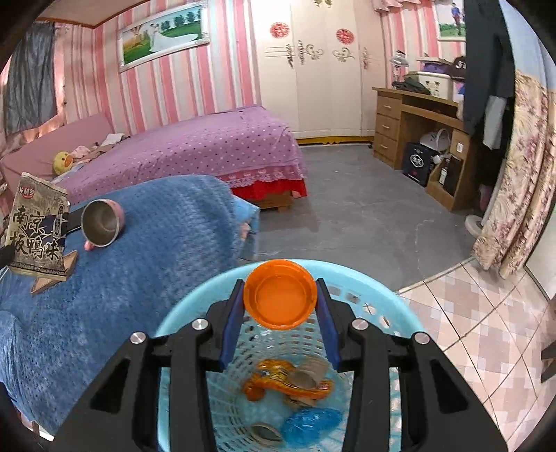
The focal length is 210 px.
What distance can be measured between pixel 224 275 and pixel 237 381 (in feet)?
0.661

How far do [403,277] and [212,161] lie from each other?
1.001 metres

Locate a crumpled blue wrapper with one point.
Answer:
(309, 424)

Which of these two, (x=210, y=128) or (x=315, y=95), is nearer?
(x=210, y=128)

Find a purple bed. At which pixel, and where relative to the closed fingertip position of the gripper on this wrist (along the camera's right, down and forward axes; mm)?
(195,149), offset (-391, -404, 768)

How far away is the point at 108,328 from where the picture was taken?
15.8 cm

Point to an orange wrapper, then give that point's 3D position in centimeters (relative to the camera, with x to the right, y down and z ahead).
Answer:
(278,380), at (-0.1, 23.4, 26.9)

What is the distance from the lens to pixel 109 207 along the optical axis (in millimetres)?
279

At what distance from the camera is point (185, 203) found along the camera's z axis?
0.367 meters

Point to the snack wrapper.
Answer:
[36,228]

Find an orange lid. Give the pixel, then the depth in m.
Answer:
(279,294), 0.113 m

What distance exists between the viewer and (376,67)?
6.030 feet

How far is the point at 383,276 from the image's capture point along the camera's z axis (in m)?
0.796

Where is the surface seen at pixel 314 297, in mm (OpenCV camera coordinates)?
(18, 36, 107)

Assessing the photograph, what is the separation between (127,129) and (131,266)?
3.190m

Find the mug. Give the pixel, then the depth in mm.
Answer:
(103, 222), 301 mm

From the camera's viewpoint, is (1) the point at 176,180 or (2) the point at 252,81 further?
(2) the point at 252,81

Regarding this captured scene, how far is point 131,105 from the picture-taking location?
208.3 centimetres

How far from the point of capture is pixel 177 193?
0.379 metres

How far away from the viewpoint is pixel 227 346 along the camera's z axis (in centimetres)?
6.9

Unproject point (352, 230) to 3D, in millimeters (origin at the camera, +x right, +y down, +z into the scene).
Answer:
(377, 10, 1054)

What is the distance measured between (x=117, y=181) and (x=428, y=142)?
7.180 ft
